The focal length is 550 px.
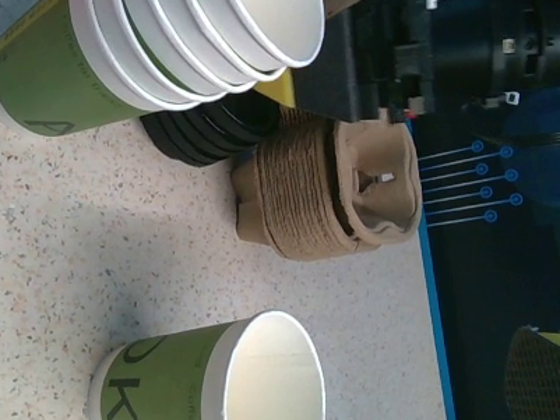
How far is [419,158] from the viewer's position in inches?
36.03

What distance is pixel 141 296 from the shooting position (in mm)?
353

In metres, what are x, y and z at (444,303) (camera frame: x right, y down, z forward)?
(0.248, 0.140, 0.862)

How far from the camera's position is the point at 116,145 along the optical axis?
355mm

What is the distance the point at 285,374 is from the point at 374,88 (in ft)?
0.54

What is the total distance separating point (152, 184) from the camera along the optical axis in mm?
378

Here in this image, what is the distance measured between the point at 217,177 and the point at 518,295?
0.55 meters

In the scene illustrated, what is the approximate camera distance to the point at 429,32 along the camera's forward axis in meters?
0.26

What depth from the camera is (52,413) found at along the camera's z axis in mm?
288

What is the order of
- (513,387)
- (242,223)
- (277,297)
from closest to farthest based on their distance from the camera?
(513,387) → (242,223) → (277,297)

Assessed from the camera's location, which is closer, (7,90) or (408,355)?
(7,90)

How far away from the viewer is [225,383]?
24.4cm

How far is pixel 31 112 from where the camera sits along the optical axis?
0.867 ft

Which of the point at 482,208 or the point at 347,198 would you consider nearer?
the point at 347,198

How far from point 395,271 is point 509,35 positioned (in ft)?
1.57

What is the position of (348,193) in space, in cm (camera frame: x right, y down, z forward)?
(4.6, -1.2, 37.9)

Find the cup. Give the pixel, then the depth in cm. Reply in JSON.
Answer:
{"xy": [225, 419], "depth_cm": 24.0}

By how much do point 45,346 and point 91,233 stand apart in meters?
0.07
